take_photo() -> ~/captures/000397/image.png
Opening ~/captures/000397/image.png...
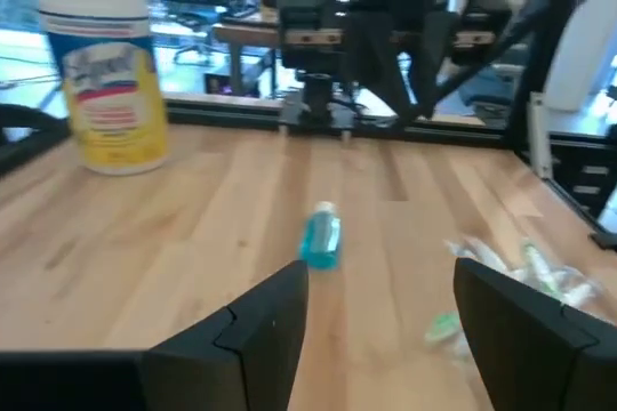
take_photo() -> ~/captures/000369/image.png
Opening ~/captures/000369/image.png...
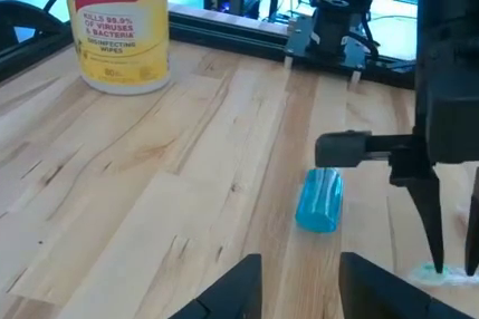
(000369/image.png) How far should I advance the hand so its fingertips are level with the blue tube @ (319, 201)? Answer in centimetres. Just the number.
19.5

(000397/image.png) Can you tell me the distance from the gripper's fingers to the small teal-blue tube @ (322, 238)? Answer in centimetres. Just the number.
25.6

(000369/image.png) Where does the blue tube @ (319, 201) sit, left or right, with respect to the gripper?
right

